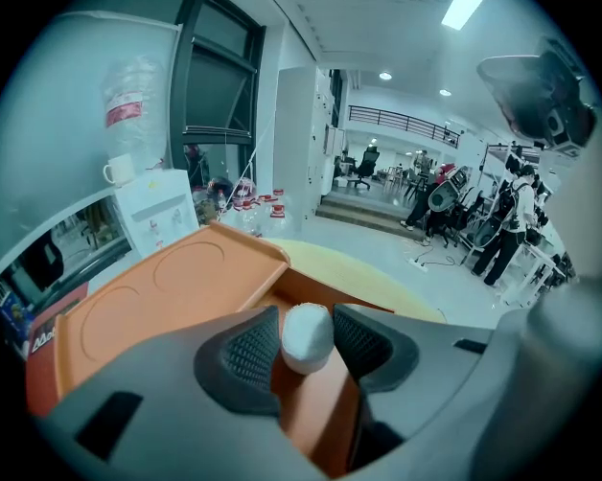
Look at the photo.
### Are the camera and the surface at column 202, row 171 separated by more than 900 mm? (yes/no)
Yes

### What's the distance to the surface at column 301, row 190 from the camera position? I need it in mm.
Around 1549 mm

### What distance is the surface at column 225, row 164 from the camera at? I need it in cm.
Around 168.7 cm

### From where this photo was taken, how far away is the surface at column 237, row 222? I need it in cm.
Around 114.8 cm

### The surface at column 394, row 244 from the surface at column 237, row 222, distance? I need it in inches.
Around 73.2 in

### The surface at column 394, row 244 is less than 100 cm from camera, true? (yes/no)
No

